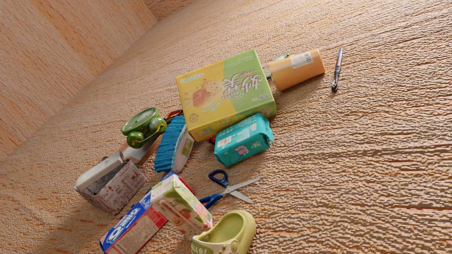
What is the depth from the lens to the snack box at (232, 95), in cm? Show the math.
Edges: (182, 110), (267, 80)
Physical size across the view ≈ 21.3 cm
Size in the image = √((267 - 182)² + (110 - 80)²) = 90 px
Focal length ≈ 320 px
Distance = focal length × physical size / size in the image = 320 × 21.3 / 90 = 75.7 cm
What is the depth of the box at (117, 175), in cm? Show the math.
Edges: (160, 135), (94, 206)
Physical size across the view ≈ 27.2 cm
Size in the image = √((160 - 94)² + (206 - 135)²) = 97 px
Distance = focal length × physical size / size in the image = 320 × 27.2 / 97 = 89.7 cm
